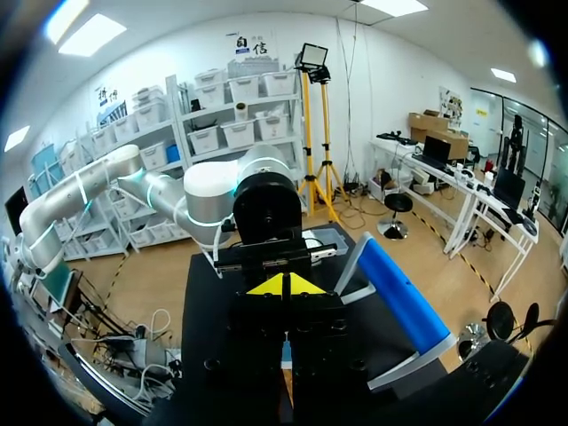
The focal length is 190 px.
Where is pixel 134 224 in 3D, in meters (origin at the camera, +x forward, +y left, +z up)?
(1.875, 2.050, -0.235)

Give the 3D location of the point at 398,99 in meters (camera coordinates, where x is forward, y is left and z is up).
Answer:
(2.266, -1.773, 1.732)

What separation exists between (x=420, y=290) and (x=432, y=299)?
5.87 inches

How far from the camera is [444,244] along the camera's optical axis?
1.484 m

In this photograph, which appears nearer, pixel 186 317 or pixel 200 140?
pixel 186 317

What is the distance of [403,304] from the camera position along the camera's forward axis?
0.810 ft

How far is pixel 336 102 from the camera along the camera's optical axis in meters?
2.117

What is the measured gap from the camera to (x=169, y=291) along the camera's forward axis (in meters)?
1.394

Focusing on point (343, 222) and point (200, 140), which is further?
point (343, 222)

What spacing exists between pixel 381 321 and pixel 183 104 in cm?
222.6

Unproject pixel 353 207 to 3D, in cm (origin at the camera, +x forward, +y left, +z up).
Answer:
(232.1, -84.9, 0.3)

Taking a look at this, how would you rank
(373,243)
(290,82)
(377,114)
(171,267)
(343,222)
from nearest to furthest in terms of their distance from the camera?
(373,243) < (290,82) < (171,267) < (343,222) < (377,114)

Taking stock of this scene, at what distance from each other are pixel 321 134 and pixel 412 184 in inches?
63.75

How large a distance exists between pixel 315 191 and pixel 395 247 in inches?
45.78

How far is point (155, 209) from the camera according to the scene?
39.6 centimetres

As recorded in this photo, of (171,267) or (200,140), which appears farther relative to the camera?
(171,267)

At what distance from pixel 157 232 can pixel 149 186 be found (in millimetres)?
1837

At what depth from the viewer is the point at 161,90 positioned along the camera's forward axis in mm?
1323

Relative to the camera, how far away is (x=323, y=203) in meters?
2.443

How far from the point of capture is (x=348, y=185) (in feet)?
8.885

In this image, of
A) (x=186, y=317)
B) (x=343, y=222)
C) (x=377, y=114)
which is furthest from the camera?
(x=377, y=114)

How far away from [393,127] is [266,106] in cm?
210.7

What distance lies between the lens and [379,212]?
2.144 meters
